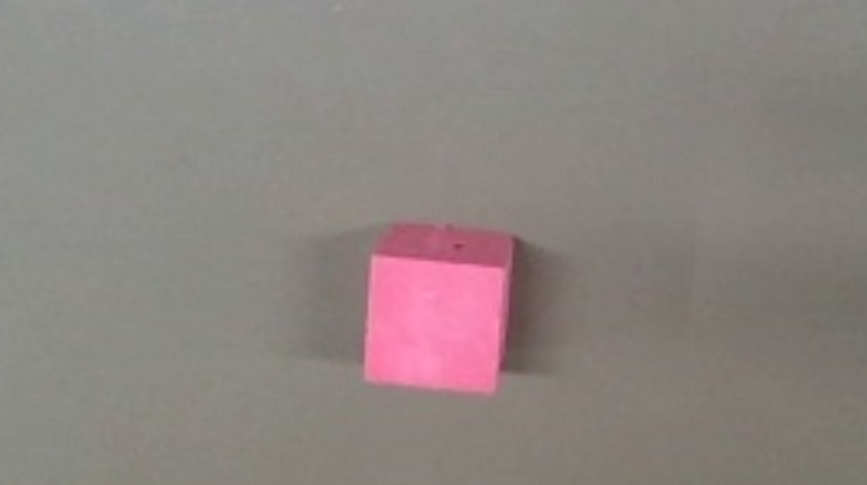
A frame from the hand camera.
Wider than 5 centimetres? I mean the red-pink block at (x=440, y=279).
yes
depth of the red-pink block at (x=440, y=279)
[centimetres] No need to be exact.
57 centimetres
